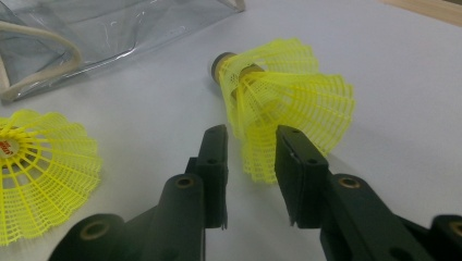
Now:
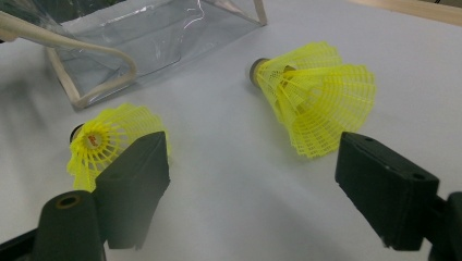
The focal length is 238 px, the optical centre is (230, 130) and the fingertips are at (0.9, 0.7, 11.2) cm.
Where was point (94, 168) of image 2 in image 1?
[0, 184]
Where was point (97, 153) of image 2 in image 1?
[11, 164]
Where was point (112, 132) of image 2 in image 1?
[32, 137]
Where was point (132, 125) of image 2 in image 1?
[53, 132]
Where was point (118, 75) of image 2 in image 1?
[61, 62]
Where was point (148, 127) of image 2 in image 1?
[72, 136]
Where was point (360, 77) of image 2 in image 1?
[336, 88]
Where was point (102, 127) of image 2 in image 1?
[17, 132]
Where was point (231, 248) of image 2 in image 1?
out of view
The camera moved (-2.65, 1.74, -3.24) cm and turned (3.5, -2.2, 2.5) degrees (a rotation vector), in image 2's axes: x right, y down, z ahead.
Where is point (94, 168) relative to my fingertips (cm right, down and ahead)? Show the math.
Match in image 1: (0, 184)
Lens distortion: small
Without the rotation = (0, 184) rotated by (-3.5, 2.2, -2.5) degrees = (16, 207)
Disparity in x = 16 − 94 = -78 px
Pixels from centre = 16 − 230 = -214 px
Depth = (focal length × move right − pixels from centre × move ahead) / disparity = (238 × (-2.65) − (-214) × (-3.24)) / (-78) = (-630.7 − 693.36) / (-78) = -1324.06 / (-78) = 17.0 cm
Right of the camera = (x − centre x) × depth / focal length = (94 − 230) × 17.0 / 238 = -9.7 cm
Down from the camera = (y − centre y) × depth / focal length = (168 − 130) × 17.0 / 238 = 2.7 cm
From the fingertips = (right, down, depth) − fingertips = (-9.7, 2.7, 17.0) − (0.9, 0.7, 11.2) = (-10.6, 2.0, 5.8) cm
Is that point where the fingertips would close? no
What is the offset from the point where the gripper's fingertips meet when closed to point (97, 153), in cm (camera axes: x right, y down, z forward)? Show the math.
Match in image 1: (11, 164)
Lens distortion: small
Without the rotation = (11, 164) rotated by (-3.5, 2.2, -2.5) degrees = (27, 187)
Disparity in x = 27 − 97 = -70 px
Pixels from centre = 27 − 230 = -203 px
Depth = (focal length × move right − pixels from centre × move ahead) / disparity = (238 × (-2.65) − (-203) × (-3.24)) / (-70) = (-630.7 − 657.72) / (-70) = -1288.42 / (-70) = 18.4 cm
Right of the camera ≈ -10.4 cm
Down from the camera ≈ 1.9 cm
From the fingertips = (right, down, depth) − fingertips = (-10.4, 1.9, 18.4) − (0.9, 0.7, 11.2) = (-11.3, 1.2, 7.2) cm
Is that point where the fingertips would close? no
